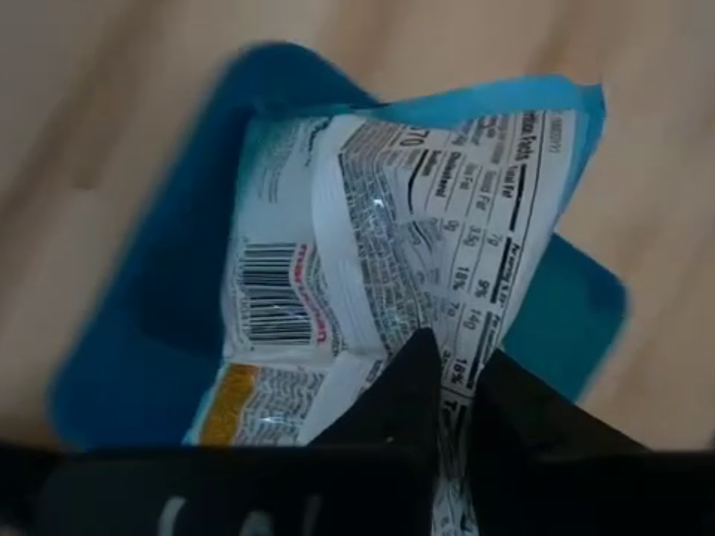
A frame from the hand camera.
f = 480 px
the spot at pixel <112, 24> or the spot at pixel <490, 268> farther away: spot at pixel <112, 24>
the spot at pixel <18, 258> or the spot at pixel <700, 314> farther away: spot at pixel <700, 314>
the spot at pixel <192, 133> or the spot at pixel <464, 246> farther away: spot at pixel <192, 133>
